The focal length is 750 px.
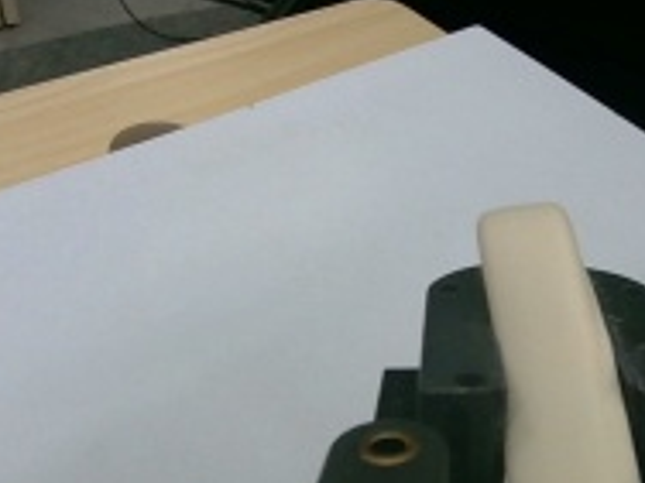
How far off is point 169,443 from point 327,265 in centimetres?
11.0

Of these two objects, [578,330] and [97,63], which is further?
[97,63]

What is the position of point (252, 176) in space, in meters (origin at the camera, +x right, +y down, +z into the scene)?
(-0.033, -0.033, 0.392)

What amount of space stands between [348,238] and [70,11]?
155.7cm

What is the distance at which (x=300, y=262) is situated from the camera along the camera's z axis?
1.155 ft

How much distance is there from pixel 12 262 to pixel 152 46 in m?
1.417

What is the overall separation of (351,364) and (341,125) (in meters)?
0.168

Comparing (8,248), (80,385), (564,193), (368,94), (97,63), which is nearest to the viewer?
(80,385)

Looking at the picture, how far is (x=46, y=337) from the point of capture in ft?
1.025

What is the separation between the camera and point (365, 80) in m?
0.466

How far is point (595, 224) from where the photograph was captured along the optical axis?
389mm

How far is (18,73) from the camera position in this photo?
1.562 m

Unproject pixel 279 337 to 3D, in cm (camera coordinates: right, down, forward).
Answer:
(-1.6, 4.1, 32.1)

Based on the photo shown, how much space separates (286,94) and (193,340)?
185mm

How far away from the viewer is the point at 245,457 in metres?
0.279

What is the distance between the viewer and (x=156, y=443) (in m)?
0.282

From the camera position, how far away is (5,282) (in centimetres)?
33.2

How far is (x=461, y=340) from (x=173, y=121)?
38.6cm

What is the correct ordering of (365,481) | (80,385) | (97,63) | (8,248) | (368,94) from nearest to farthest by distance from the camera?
(365,481) < (80,385) < (8,248) < (368,94) < (97,63)

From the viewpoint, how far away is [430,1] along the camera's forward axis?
1362mm

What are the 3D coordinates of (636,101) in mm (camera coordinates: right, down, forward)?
(470, -214, 1060)

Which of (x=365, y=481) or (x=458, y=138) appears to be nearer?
(x=365, y=481)

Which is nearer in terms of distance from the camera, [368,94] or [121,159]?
[121,159]
